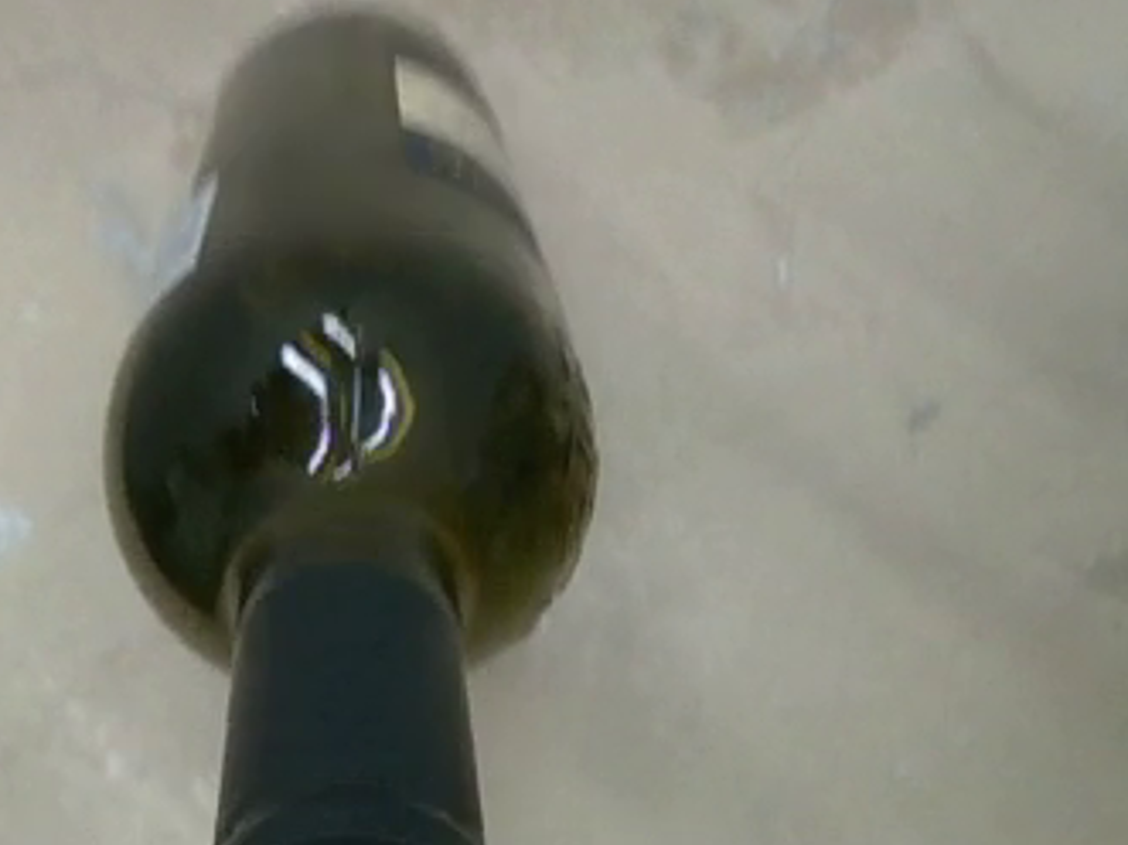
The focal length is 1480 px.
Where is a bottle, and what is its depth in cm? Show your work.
Pixel: (345, 465)
Opposite edges: (155, 603), (579, 538)
Apparent size = √((579 - 155)² + (603 - 538)²) = 429 px
True size ≈ 5.9 cm
Depth = focal length × true size / apparent size = 1480 × 5.9 / 429 = 20.4 cm
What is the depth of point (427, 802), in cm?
13.5
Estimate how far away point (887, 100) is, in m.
0.41
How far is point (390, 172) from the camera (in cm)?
21.9
